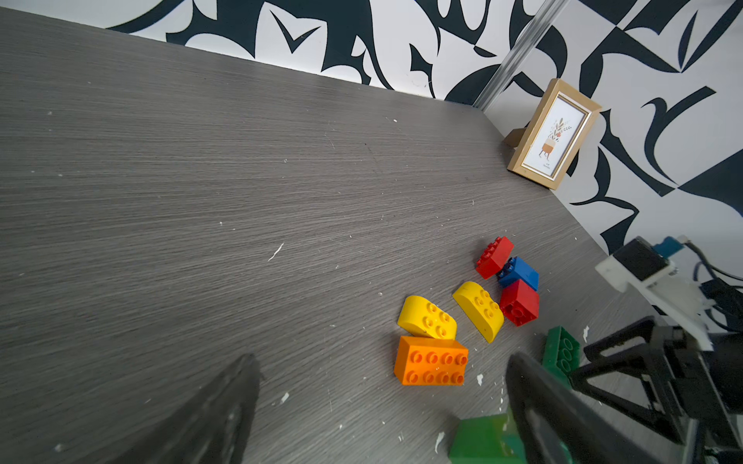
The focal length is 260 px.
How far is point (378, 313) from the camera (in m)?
0.262
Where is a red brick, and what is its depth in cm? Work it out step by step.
Position in the image: (494, 257)
Edges: (481, 276), (508, 238)
Size in the image = √((508 − 481)² + (276 − 238)²) = 47 px
Real size ≈ 6.8 cm
Distance = focal length × real size / size in the image = 260 × 6.8 / 47 = 37.6 cm
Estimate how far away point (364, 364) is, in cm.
22.8
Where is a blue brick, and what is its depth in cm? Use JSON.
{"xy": [519, 273], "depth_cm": 34.7}
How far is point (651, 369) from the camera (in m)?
0.218
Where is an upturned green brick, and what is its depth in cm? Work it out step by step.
Position in the image: (560, 355)
Edges: (543, 353), (580, 360)
Size in the image = √((580 − 543)² + (360 − 353)²) = 38 px
Real size ≈ 4.5 cm
Distance = focal length × real size / size in the image = 260 × 4.5 / 38 = 30.8 cm
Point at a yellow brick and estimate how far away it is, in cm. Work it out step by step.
Position in the image: (427, 319)
Edges: (401, 308), (456, 335)
Size in the image = √((456 − 401)² + (335 − 308)²) = 61 px
Real size ≈ 6.0 cm
Distance = focal length × real size / size in the image = 260 × 6.0 / 61 = 25.6 cm
